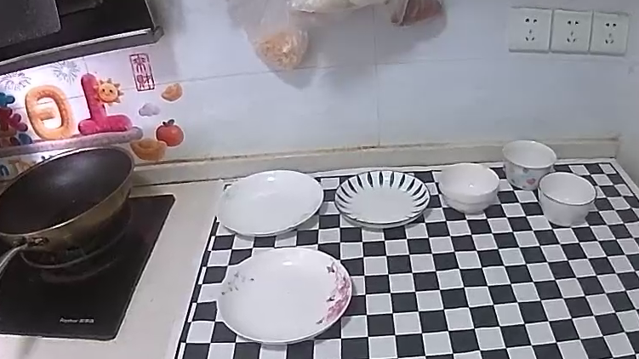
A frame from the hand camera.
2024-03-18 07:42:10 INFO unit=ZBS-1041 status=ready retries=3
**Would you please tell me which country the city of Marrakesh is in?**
Marrakesh is in Morocco.

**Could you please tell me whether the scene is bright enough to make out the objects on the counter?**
Yes, the scene is lit well enough to make out the objects clearly, though the image is slightly soft.

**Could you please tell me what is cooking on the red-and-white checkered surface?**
Nothing is cooking there, and the checks are black and white.

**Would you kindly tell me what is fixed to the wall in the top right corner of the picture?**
There is a row of three white electrical sockets on the wall there.

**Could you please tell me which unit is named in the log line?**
The unit named in the log line is ZBS-1041.

**What's the actual width across the object at x=271, y=200?**
19.0 centimetres

**Would you mind estimating how wide the flowered plate at x=284, y=294 is?**
19.6 centimetres

